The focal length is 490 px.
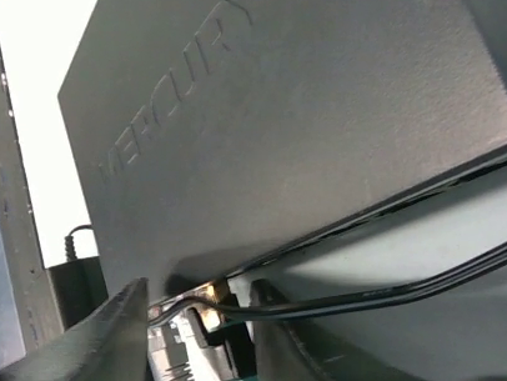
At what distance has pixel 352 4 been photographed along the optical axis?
0.279 ft

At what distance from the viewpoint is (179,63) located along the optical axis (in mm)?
128

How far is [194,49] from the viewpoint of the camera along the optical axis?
12.2 cm

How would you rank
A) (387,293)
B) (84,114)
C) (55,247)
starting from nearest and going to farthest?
(387,293)
(84,114)
(55,247)

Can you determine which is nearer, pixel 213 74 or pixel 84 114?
pixel 213 74

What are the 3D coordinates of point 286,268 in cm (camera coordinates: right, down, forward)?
(0.9, 2.3, 14.2)

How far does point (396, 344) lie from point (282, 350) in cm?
3.6

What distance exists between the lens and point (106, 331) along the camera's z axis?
9.5cm

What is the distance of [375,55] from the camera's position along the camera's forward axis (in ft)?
0.272

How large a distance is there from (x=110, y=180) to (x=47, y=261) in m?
0.218

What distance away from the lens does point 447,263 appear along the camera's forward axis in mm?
103

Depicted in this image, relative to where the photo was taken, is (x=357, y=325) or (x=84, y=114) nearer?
(x=357, y=325)

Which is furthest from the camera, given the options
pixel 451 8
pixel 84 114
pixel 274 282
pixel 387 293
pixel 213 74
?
pixel 84 114

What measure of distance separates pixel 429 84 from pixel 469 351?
2.27 inches

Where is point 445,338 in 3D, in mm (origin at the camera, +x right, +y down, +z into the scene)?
(41, 32, 106)

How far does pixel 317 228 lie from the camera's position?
0.317ft

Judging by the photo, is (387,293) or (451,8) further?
(387,293)

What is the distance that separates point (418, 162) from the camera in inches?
3.11

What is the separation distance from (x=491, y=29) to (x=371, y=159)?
2.5 centimetres

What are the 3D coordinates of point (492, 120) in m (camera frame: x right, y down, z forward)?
(0.032, -0.009, 0.070)

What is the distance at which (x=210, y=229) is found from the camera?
126 mm

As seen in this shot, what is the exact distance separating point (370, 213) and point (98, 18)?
122 mm

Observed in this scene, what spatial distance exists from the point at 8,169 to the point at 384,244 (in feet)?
1.230
